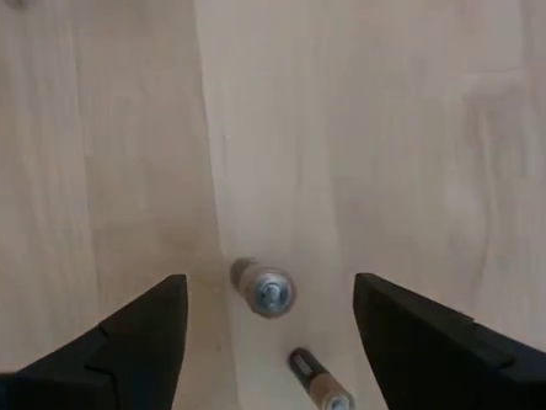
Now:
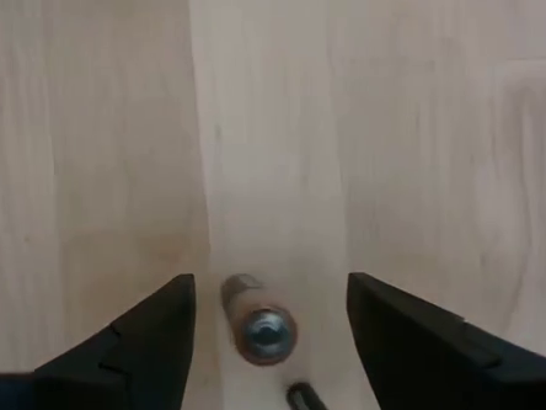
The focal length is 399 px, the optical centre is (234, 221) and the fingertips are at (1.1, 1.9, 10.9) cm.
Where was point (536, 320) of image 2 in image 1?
[498, 290]
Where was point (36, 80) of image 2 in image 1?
[70, 98]
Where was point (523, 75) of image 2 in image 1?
[479, 86]
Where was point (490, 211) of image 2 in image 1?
[455, 201]
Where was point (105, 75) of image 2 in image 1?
[127, 92]
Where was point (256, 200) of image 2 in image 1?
[258, 195]
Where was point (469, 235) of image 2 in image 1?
[438, 222]
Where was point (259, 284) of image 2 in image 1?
[263, 264]
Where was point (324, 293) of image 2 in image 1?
[318, 272]
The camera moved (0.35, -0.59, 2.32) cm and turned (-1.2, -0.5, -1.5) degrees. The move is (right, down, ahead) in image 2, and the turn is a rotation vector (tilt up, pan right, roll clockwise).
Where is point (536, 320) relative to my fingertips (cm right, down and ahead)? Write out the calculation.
In image 1: (498, 290)
Lens distortion: small
Corrected for the turn = (498, 290) rotated by (1.2, 0.5, 1.5) degrees = (500, 289)
Shift in x = 500 − 536 = -36 px
Pixels from centre = 500 − 234 = 266 px
Depth = (focal length × move right − pixels from centre × move ahead) / shift = (399 × 0.35 − 266 × 2.32) / (-36) = (139.65 − 617.12) / (-36) = -477.47 / (-36) = 13.3 cm
Right of the camera = (x − centre x) × depth / focal length = (536 − 234) × 13.3 / 399 = 10.1 cm
Down from the camera = (y − centre y) × depth / focal length = (320 − 221) × 13.3 / 399 = 3.3 cm
Offset = (right, down, depth) − fingertips = (10.1, 3.3, 13.3) − (1.1, 1.9, 10.9) = (9.0, 1.4, 2.4) cm
Between the fingers? no
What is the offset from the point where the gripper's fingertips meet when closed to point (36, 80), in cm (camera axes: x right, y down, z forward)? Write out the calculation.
In image 1: (70, 98)
Lens distortion: small
Corrected for the turn = (70, 98) rotated by (1.2, 0.5, 1.5) degrees = (76, 85)
Shift in x = 76 − 36 = 40 px
Pixels from centre = 76 − 234 = -158 px
Depth = (focal length × move right − pixels from centre × move ahead) / shift = (399 × 0.35 − (-158) × 2.32) / 40 = (139.65 − (-366.56)) / 40 = 506.21 / 40 = 12.7 cm
Right of the camera = (x − centre x) × depth / focal length = (36 − 234) × 12.7 / 399 = -6.3 cm
Down from the camera = (y − centre y) × depth / focal length = (80 − 221) × 12.7 / 399 = -4.5 cm
Offset = (right, down, depth) − fingertips = (-6.3, -4.5, 12.7) − (1.1, 1.9, 10.9) = (-7.4, -6.4, 1.8) cm
Between the fingers? no
